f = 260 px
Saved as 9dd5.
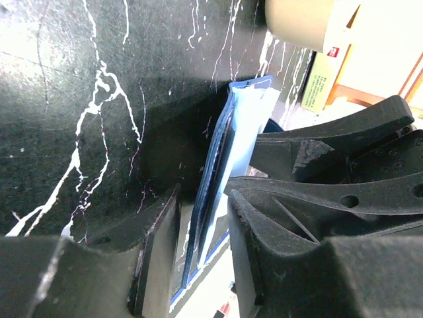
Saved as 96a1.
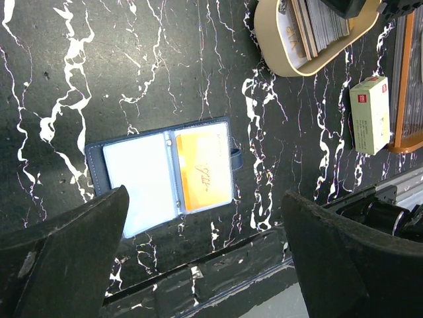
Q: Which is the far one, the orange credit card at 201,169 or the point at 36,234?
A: the orange credit card at 201,169
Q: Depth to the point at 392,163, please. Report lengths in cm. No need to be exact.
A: approx. 54 cm
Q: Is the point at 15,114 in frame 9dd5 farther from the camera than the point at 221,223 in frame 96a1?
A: no
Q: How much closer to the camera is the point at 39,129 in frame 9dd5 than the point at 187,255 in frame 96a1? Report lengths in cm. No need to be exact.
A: 24 cm
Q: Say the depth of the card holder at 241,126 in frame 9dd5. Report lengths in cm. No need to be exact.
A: approx. 15 cm
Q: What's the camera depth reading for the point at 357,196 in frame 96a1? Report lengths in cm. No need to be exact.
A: approx. 49 cm
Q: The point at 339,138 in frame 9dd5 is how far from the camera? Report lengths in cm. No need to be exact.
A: approx. 18 cm
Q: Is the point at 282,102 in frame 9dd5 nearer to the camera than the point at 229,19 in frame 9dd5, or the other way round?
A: the point at 229,19 in frame 9dd5
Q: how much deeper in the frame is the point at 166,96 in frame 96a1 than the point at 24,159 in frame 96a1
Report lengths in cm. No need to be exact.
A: approx. 5 cm
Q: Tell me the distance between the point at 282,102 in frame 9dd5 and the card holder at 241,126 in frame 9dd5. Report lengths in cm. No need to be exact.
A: approx. 19 cm
